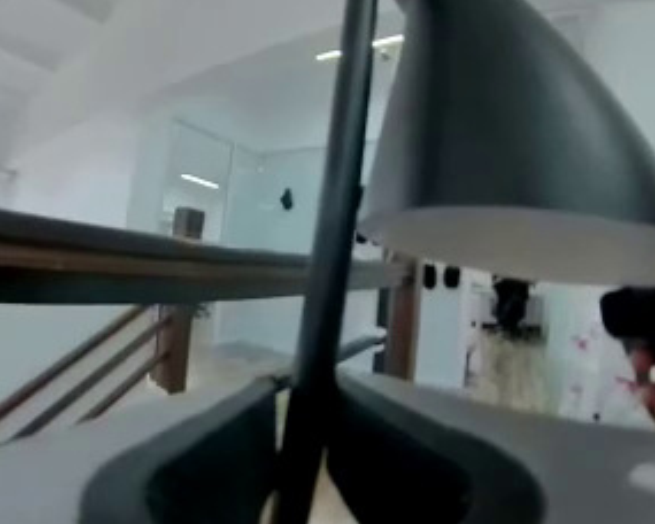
Q1. Camera distance of the point at 72,214 (feet)?
A1. 10.7 ft

Q2. Checking: how far is the thin lamp stem at 332,201 from my camera right now (feet)?
A2. 0.3 ft

Q3. Estimate the distance from the camera to the point at 145,180. (Unit: feet)
A3. 9.4 ft

